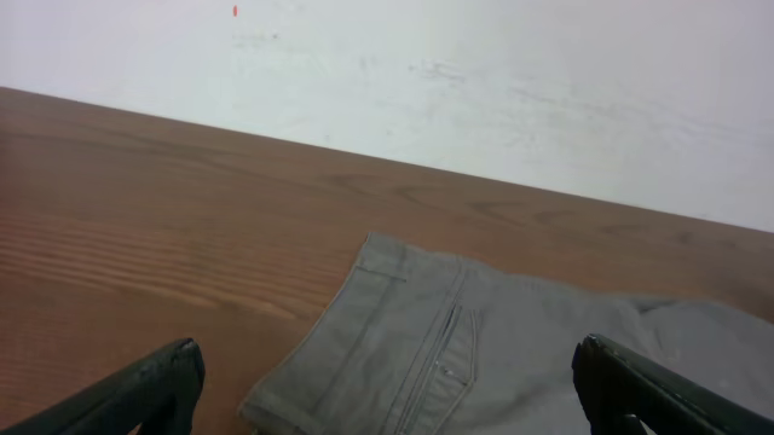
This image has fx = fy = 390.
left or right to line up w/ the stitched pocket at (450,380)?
Right, judging by the image.
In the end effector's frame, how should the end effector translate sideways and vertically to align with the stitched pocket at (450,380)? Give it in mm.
Go 46 millimetres right and 168 millimetres down.
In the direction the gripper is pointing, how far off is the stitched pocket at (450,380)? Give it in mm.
Roughly 141 millimetres ahead of the tips.
